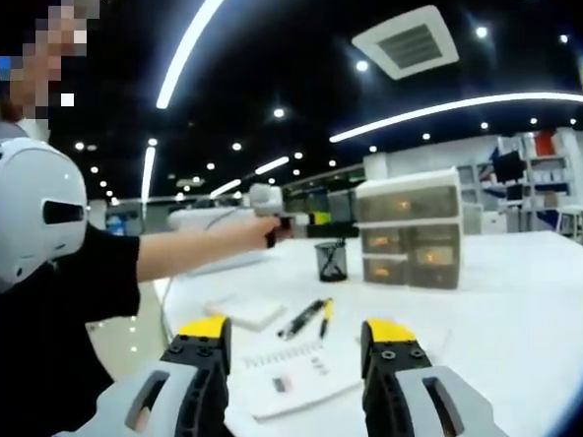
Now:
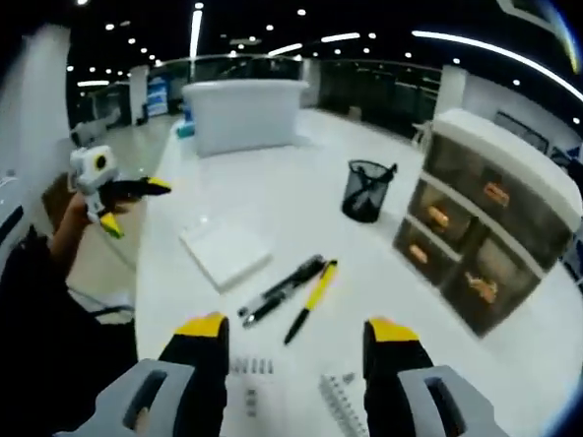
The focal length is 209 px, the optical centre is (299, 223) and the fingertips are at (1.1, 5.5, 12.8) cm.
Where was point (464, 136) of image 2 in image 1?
[376, 189]
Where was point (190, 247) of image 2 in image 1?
[219, 311]
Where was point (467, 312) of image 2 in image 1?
[434, 283]
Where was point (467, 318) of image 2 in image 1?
[437, 286]
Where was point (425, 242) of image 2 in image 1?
[382, 263]
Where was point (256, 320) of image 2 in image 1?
[293, 334]
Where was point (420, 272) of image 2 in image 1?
[389, 284]
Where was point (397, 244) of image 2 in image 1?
[366, 278]
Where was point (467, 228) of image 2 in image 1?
[399, 236]
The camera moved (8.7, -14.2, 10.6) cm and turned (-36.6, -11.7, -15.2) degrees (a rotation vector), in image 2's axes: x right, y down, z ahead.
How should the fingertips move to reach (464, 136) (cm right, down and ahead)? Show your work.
Same point in image 1: (376, 189)
Lens distortion: too large to triangulate
Depth ≈ 16.8 cm
Right of the camera ≈ 19.0 cm
Down from the camera ≈ -10.1 cm
From the fingertips = (right, down, depth) - fingertips = (19.0, -10.1, 16.8) - (1.1, 5.5, 12.8) = (17.9, -15.6, 4.0) cm
Between the fingers? no
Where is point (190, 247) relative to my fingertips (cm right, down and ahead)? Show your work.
Same point in image 1: (219, 311)
Lens distortion: too large to triangulate
Depth ≈ 27.7 cm
Right of the camera ≈ -16.0 cm
Down from the camera ≈ 3.5 cm
From the fingertips = (right, down, depth) - fingertips = (-16.0, 3.5, 27.7) - (1.1, 5.5, 12.8) = (-17.1, -2.0, 14.9) cm
Between the fingers? no
